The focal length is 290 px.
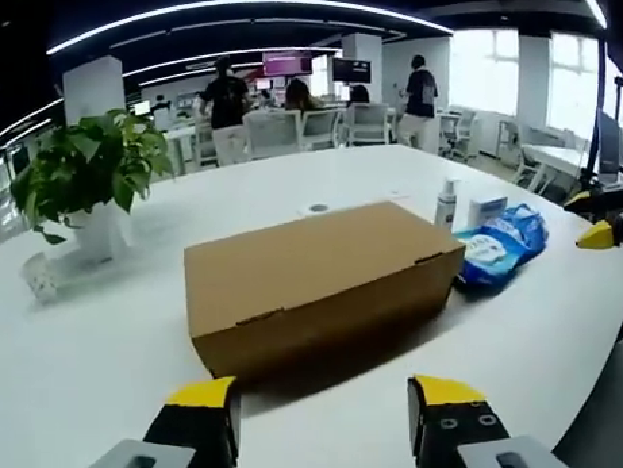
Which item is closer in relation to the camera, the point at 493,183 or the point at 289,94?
the point at 493,183

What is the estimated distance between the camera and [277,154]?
2.290 metres

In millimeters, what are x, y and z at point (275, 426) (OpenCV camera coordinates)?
(-35, 170, 211)

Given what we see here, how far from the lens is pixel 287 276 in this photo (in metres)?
0.261

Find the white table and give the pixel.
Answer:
[87, 365]

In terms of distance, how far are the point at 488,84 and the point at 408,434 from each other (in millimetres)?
5918

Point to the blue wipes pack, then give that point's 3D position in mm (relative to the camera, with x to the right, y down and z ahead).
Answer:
(499, 246), at (300, 16, 387)

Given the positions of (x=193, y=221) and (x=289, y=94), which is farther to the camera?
(x=289, y=94)

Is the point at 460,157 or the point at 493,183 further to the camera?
the point at 460,157

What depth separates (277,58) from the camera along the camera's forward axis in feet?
9.936

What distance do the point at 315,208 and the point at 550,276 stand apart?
0.497m

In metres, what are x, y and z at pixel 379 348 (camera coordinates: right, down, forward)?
(0.073, 0.123, 0.286)

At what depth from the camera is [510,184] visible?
78.3 cm

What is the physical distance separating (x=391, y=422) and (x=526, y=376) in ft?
0.539

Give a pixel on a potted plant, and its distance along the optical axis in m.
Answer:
[87,176], 0.370 m

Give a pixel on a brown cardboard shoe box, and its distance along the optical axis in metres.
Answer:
[323, 284], 0.246 metres

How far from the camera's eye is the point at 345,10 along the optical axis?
4.257m

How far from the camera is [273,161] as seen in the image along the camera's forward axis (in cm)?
105.5

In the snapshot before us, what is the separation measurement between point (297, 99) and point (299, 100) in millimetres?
20

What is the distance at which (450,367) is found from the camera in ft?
0.822

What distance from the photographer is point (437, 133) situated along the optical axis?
379.2 centimetres
